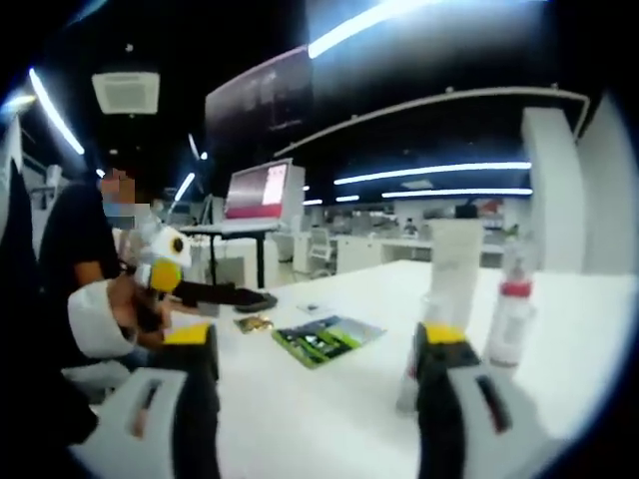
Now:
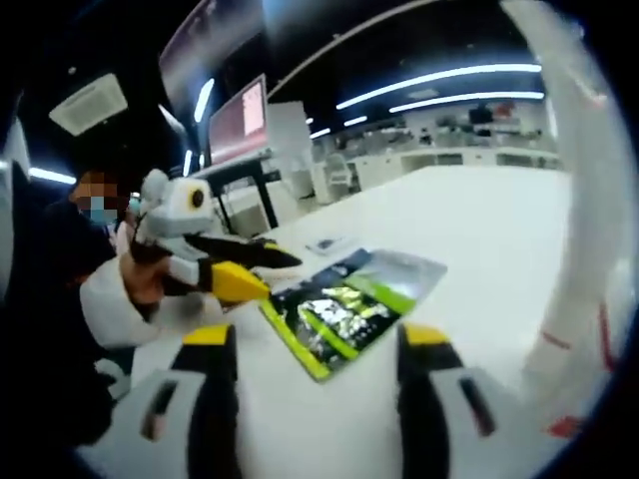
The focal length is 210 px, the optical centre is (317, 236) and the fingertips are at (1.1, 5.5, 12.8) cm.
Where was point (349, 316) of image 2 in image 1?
[325, 345]
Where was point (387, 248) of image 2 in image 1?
[355, 318]
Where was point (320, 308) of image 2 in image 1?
[309, 340]
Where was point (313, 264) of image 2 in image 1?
[301, 318]
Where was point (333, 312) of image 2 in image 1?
[317, 342]
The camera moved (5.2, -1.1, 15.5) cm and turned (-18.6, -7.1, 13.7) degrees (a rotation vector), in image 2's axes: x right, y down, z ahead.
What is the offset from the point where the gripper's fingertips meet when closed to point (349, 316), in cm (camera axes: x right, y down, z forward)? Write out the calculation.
Match in image 1: (325, 345)
Lens distortion: too large to triangulate
Depth by eye ≈ 16.6 cm
Right of the camera ≈ 2.7 cm
Down from the camera ≈ 6.7 cm
From the fingertips = (right, down, depth) − fingertips = (2.7, 6.7, 16.6) − (1.1, 5.5, 12.8) = (1.6, 1.2, 3.8) cm
Would closing now pinch that exact spot? no
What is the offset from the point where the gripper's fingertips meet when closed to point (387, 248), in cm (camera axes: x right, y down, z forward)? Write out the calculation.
Match in image 1: (355, 318)
Lens distortion: too large to triangulate
Depth by eye ≈ 26.1 cm
Right of the camera ≈ 9.1 cm
Down from the camera ≈ 1.6 cm
From the fingertips = (right, down, depth) − fingertips = (9.1, 1.6, 26.1) − (1.1, 5.5, 12.8) = (8.0, -3.9, 13.3) cm
Would closing now pinch that exact spot? no
